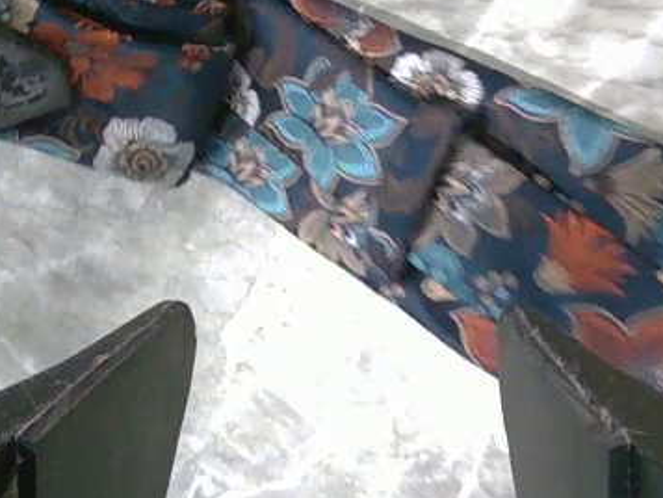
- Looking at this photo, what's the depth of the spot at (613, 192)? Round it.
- 7in.
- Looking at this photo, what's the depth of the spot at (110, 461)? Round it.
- 4in.
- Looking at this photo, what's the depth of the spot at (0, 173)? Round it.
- 12in.
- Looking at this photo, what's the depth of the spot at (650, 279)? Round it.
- 7in.
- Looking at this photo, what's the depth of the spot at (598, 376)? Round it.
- 4in.
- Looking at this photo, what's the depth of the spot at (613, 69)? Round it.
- 7in.
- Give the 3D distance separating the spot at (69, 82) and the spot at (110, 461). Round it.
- 5in.
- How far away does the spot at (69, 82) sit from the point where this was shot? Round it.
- 8in.
